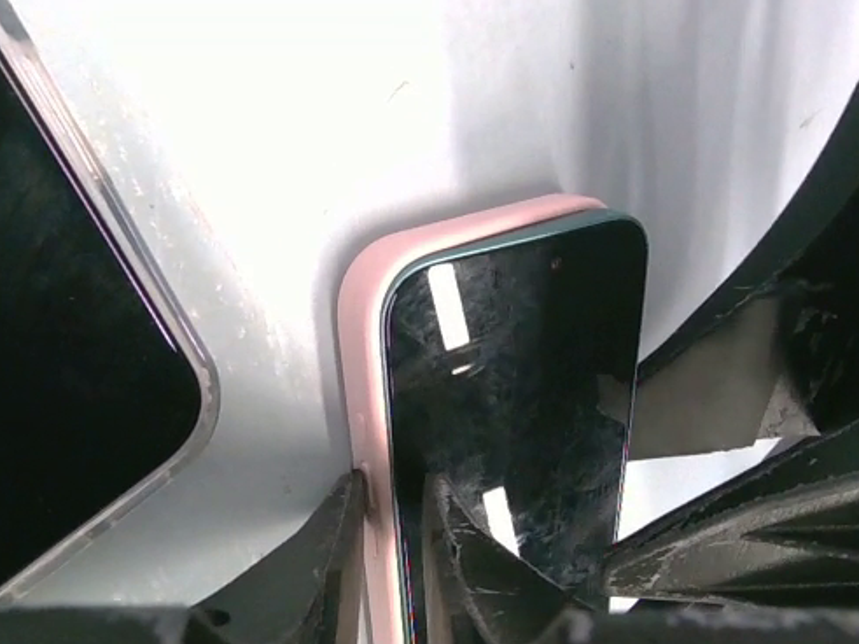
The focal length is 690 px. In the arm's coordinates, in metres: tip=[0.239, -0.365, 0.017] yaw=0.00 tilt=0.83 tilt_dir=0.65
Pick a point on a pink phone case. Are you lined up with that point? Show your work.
Pink phone case: at (366, 384)
Where the gripper would land if lowered vertically: (391, 488)
Error right in the image ~ -0.007 m
Error up in the image ~ 0.026 m
Image right, in the arm's axes = (cos(yaw), sin(yaw)) = (cos(0.00), sin(0.00)) = (1.000, 0.000)
Image up, in the arm's axes = (-sin(yaw), cos(yaw)) = (0.000, 1.000)
Move = error right * image right + error up * image up = -0.007 * (1.000, 0.000) + 0.026 * (0.000, 1.000) = (-0.007, 0.026) m
New position = tip + move = (0.239, -0.365) + (-0.007, 0.026) = (0.232, -0.339) m
Length of the move = sqrt((-0.007)**2 + 0.026**2) = 0.027 m
Lined up (within 0.02 m)? 0.027 >= 0.02, so no
